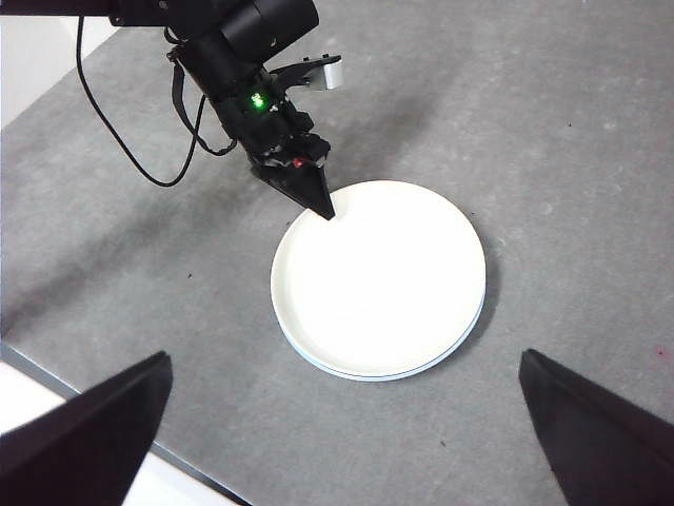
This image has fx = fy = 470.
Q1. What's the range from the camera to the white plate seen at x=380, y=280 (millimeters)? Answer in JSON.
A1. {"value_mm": 470}

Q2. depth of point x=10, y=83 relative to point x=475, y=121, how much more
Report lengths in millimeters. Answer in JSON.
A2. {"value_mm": 161}

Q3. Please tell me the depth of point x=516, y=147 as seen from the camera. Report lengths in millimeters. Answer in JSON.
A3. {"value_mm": 539}

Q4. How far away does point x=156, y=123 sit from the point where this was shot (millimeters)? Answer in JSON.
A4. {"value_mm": 683}

